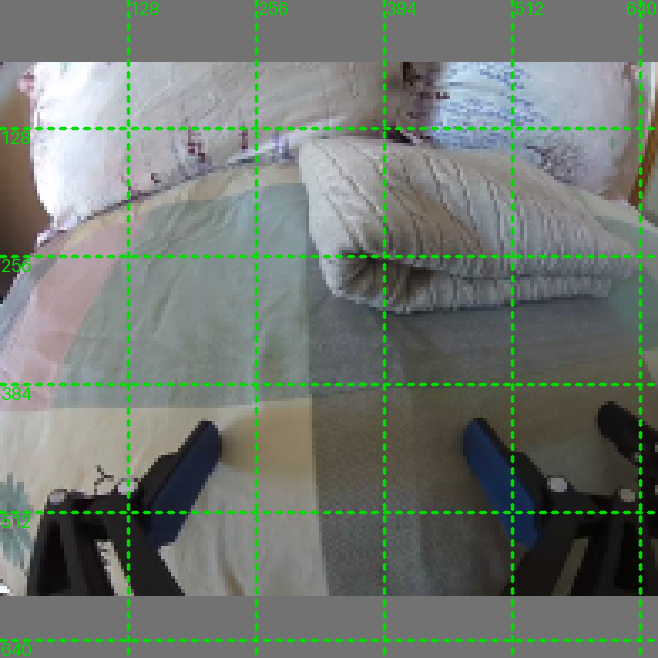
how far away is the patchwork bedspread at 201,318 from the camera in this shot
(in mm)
139 mm
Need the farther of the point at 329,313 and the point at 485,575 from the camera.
the point at 329,313
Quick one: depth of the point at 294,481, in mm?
89 mm
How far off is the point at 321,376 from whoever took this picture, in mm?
116 mm
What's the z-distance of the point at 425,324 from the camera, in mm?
130 mm
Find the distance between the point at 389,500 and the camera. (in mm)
83 mm
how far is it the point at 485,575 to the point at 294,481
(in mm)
74 mm
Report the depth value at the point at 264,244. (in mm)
178 mm
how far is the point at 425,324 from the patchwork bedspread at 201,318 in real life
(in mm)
109 mm
